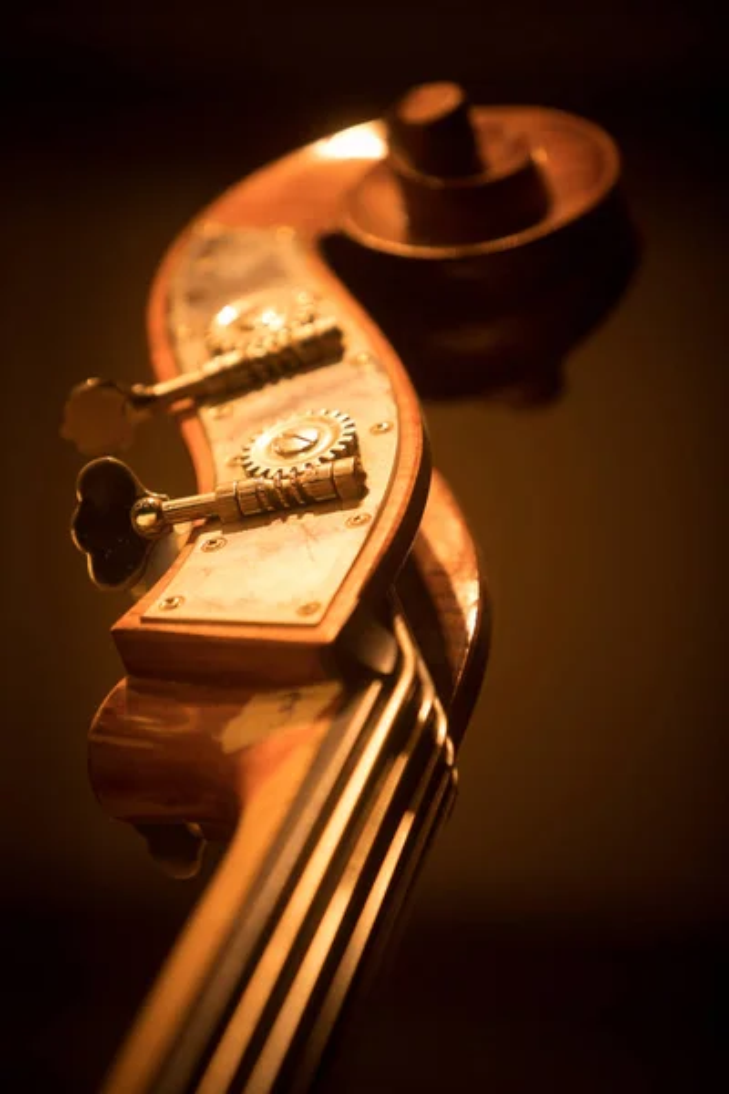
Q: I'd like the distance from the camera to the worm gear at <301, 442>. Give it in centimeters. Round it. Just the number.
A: 61
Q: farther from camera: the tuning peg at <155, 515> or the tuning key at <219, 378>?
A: tuning key
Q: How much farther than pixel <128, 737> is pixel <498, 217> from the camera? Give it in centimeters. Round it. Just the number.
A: 22
